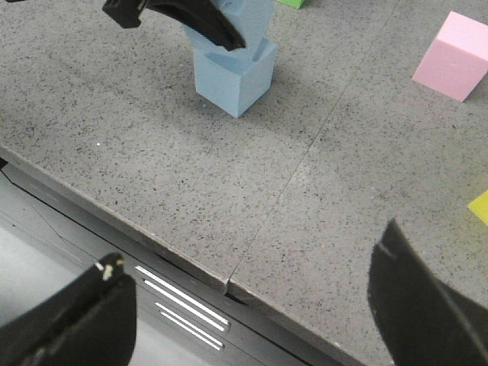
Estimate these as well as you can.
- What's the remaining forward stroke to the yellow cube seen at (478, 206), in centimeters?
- 22.3 centimeters
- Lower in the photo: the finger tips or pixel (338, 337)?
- pixel (338, 337)
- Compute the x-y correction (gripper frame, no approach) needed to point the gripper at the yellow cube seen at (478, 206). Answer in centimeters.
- 21.6 centimeters to the right, 8.1 centimeters down
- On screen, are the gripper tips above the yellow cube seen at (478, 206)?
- no
